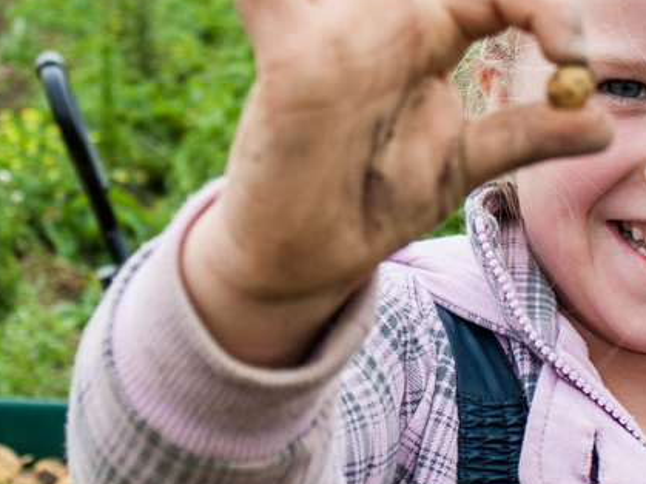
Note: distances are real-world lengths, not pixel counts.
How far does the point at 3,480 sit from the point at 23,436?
235 mm

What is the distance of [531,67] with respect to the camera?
1.17 m

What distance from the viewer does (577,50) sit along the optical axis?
71cm

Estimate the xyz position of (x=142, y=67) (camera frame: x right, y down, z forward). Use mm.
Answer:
(-1314, -1274, 7671)

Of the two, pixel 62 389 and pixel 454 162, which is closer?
pixel 454 162

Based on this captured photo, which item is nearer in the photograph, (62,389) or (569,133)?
(569,133)

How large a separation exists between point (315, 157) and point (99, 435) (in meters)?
0.34

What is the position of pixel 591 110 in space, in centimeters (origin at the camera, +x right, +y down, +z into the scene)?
(18, -9, 73)

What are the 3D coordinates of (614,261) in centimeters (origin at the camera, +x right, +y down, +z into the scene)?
(32, 2, 119)

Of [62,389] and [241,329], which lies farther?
[62,389]

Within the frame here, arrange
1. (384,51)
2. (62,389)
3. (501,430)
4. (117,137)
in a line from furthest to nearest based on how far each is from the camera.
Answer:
(117,137) → (62,389) → (501,430) → (384,51)

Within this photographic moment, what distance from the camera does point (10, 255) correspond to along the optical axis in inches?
177

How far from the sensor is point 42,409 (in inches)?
109

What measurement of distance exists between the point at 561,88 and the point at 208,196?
0.30m

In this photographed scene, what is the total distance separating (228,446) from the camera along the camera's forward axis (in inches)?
33.7

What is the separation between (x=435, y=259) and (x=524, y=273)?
0.12 m

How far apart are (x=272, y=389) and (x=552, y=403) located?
1.63ft

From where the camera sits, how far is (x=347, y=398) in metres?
1.12

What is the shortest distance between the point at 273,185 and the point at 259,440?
0.25 meters

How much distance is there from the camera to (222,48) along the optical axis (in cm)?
870

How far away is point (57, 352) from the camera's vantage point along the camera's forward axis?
12.0 ft

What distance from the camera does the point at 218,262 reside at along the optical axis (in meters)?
0.79

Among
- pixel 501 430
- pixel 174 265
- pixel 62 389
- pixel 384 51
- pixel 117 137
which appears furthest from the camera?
pixel 117 137
